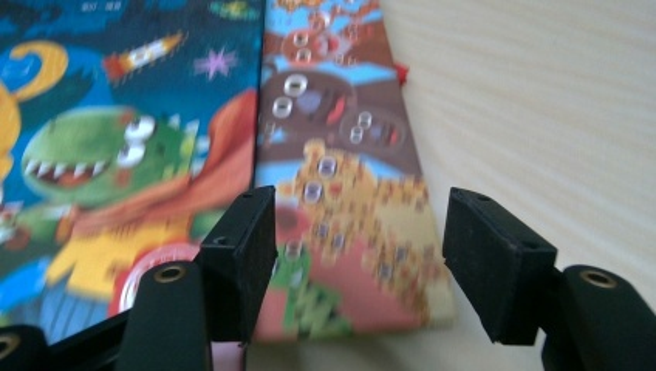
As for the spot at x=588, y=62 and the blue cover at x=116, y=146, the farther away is the spot at x=588, y=62.
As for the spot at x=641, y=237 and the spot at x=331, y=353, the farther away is the spot at x=641, y=237.
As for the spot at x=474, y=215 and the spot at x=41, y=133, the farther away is the spot at x=41, y=133.
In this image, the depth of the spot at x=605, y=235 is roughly 15.4 centimetres.
